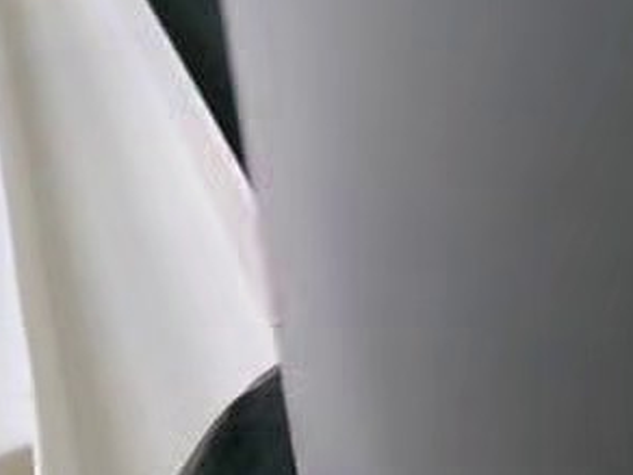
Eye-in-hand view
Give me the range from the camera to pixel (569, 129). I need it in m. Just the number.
0.04
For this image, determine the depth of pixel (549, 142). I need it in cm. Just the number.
5
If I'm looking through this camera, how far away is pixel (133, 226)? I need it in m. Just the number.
0.27
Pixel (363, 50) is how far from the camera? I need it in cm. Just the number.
5
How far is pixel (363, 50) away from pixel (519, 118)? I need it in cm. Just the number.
1
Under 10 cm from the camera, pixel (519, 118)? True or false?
true
